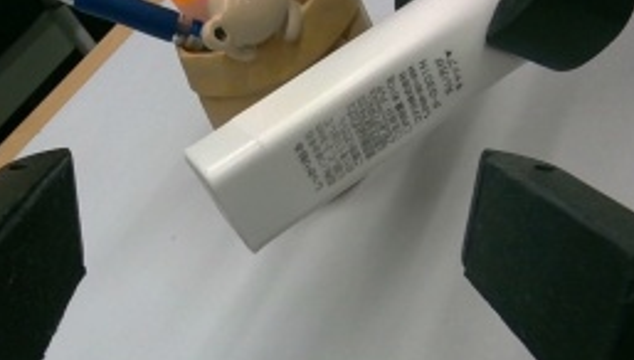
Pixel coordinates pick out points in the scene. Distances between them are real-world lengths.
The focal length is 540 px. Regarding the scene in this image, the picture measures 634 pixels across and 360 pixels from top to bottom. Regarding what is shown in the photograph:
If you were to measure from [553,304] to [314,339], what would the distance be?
4.57 inches

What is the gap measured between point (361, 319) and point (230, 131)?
0.364 ft

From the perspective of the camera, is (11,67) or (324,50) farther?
(11,67)

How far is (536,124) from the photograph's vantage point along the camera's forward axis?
0.725ft

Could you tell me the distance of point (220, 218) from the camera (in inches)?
9.94

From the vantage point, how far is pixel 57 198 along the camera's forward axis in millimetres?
89

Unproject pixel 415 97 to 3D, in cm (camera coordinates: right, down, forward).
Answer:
(1.8, -1.6, 10.8)

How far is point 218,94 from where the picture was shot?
0.203 metres

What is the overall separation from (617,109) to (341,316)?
0.124 meters

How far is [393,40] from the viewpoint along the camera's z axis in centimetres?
10.4

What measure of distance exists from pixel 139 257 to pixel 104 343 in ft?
0.153

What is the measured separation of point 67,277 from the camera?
0.093m

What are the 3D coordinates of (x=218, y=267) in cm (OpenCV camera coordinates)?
(-4.4, 3.8, 23.1)

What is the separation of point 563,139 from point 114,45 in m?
0.430

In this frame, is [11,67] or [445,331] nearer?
[445,331]

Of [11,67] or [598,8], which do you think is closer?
[598,8]

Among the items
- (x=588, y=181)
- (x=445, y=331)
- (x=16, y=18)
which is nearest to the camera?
(x=445, y=331)

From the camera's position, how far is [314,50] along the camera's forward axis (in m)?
0.194

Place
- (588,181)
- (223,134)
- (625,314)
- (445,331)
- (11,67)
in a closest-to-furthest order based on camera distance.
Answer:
(625,314) → (223,134) → (445,331) → (588,181) → (11,67)

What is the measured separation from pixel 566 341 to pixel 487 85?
0.053 meters

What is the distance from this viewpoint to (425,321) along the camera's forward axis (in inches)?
7.09

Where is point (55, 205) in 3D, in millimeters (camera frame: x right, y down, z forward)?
(-46, 4, 88)

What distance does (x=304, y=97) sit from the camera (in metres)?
0.100
